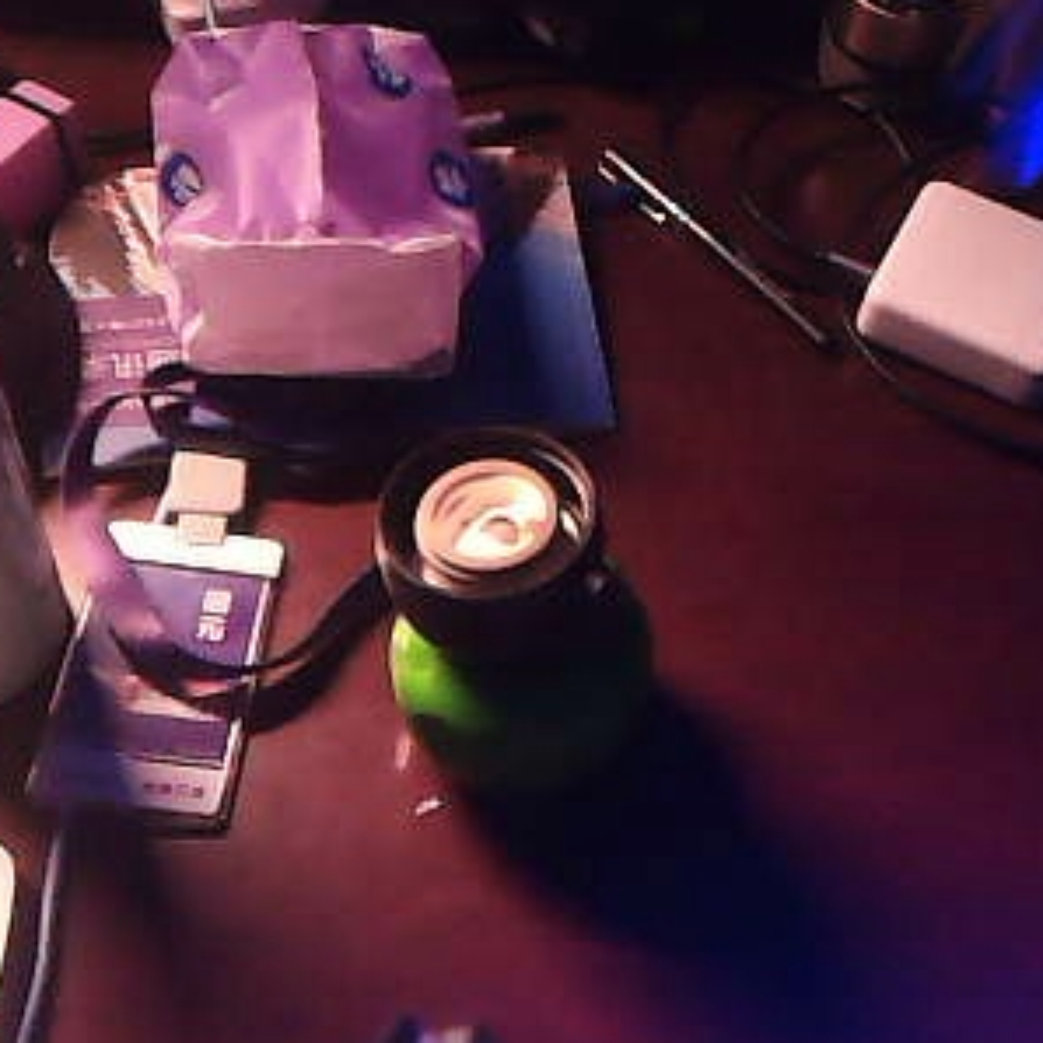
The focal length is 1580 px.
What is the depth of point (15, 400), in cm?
56.3
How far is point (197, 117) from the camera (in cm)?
58.5
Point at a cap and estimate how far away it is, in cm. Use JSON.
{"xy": [484, 537], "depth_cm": 43.5}
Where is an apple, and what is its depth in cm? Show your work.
Position in the image: (523, 701)
Opposite edges: (408, 717), (649, 675)
Size in pixels = sqrt((649 - 408)^2 + (717 - 675)^2) = 245 px
Real size ≈ 7.3 cm
Distance = focal length * real size / size in pixels = 1580 * 7.3 / 245 = 47.1 cm
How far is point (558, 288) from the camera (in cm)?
63.5
